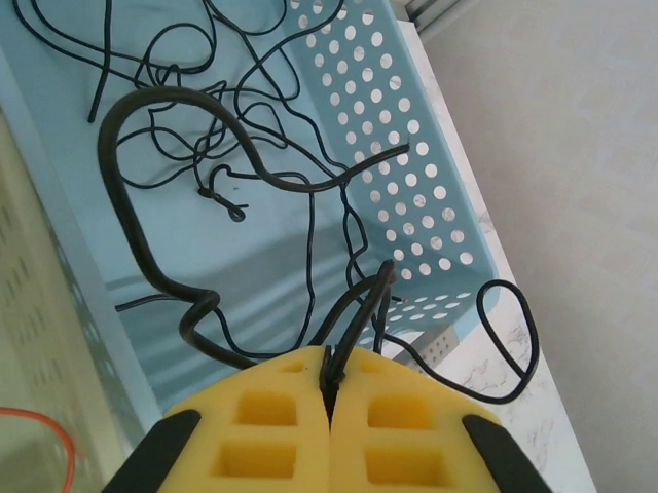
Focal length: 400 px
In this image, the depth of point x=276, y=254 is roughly 24.2 cm.
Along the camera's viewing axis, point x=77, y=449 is 11.5 cm out.
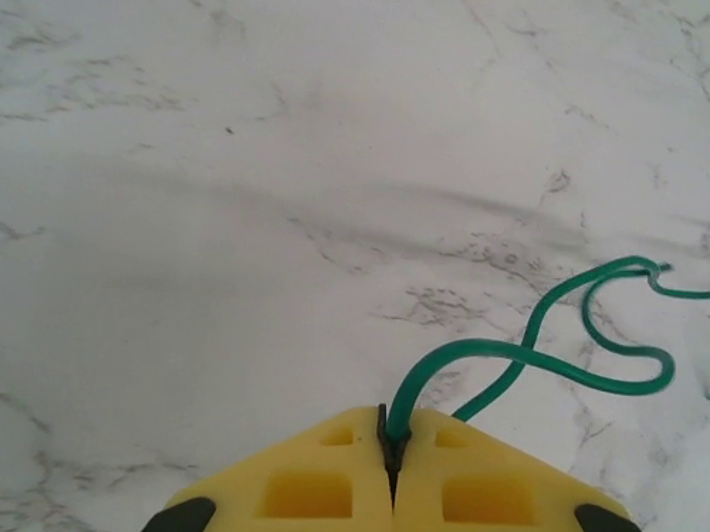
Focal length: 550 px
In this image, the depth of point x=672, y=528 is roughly 20.8 cm.
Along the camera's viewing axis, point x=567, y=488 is 6.6 cm out.
